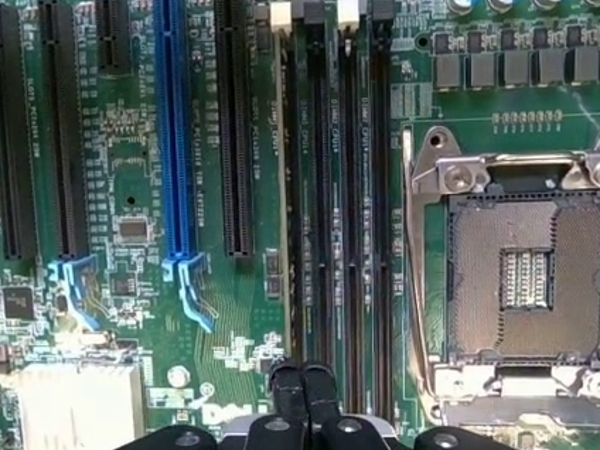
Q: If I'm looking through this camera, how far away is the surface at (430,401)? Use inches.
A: about 7.7 inches
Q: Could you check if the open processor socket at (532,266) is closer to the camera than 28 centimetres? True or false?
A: true
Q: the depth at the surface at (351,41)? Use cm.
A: about 17.6 centimetres
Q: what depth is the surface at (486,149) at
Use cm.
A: about 18.9 centimetres
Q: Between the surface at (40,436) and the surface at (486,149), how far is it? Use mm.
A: about 187 millimetres
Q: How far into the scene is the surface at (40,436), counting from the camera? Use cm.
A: about 19.7 centimetres
